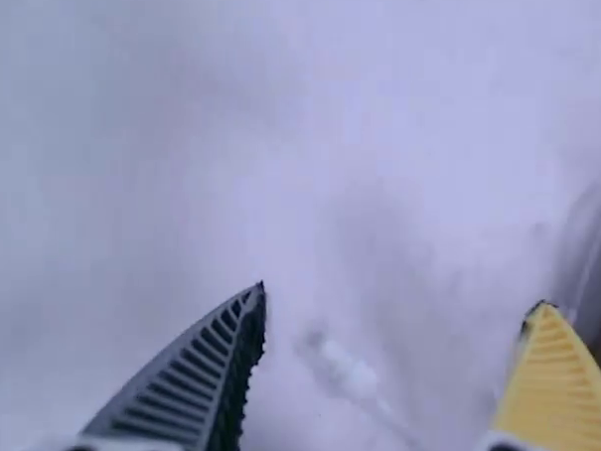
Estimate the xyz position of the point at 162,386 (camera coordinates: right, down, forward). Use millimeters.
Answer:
(-28, 32, 90)

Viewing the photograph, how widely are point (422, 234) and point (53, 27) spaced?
0.843 feet

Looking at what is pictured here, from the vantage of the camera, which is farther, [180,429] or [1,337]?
[1,337]

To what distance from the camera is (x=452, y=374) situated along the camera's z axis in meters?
0.273

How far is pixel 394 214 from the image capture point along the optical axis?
0.906 ft

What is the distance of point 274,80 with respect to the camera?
0.892 feet

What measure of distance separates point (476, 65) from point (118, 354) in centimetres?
27.6

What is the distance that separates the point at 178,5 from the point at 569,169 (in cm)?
25.6

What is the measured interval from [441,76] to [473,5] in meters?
0.047

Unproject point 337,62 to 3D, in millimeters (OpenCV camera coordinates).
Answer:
(22, -99, 273)

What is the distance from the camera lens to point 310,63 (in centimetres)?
27.2

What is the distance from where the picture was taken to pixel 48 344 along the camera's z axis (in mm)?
266

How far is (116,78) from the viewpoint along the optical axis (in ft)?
0.882

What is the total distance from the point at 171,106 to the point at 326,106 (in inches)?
3.69

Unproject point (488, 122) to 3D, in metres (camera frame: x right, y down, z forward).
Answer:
(0.113, -0.062, 0.276)

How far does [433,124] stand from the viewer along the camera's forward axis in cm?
27.6

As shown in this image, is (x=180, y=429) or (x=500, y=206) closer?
(x=180, y=429)

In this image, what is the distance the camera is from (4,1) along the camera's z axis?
26.8cm

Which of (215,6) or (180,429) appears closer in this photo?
(180,429)

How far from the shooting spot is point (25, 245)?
10.53 inches

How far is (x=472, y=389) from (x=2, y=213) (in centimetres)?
30.1
